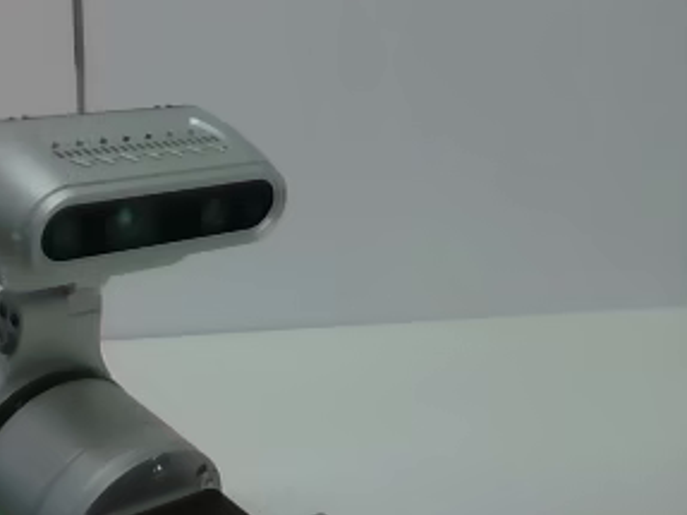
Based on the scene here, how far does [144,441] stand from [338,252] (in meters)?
0.49

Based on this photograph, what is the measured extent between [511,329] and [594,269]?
7.9 centimetres

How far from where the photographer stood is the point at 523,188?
0.91 metres

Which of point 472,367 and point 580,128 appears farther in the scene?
point 580,128

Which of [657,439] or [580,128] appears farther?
[580,128]

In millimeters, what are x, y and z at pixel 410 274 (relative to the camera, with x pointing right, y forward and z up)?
(42, 907, -11)

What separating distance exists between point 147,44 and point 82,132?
43.5 cm

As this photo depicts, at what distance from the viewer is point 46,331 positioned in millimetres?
419

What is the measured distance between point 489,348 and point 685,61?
9.04 inches

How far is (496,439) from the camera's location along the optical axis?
71.1cm

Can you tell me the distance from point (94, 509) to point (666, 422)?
422 mm

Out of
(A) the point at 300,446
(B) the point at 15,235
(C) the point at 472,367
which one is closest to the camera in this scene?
(B) the point at 15,235

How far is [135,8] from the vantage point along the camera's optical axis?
824mm

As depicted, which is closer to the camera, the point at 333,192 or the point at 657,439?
the point at 657,439

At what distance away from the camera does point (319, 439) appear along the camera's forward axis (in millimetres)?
707

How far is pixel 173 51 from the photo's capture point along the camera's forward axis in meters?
0.83

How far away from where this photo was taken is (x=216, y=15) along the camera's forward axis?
835 mm

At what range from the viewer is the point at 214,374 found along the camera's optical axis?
0.81 m

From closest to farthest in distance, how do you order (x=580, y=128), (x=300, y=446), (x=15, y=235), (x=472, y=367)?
(x=15, y=235)
(x=300, y=446)
(x=472, y=367)
(x=580, y=128)

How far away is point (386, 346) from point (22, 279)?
486 mm

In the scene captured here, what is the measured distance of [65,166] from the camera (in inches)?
15.35

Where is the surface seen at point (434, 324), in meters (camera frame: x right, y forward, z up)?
(0.057, 0.913, -0.042)

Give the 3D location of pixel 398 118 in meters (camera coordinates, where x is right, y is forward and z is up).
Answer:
(0.033, 0.878, 0.084)
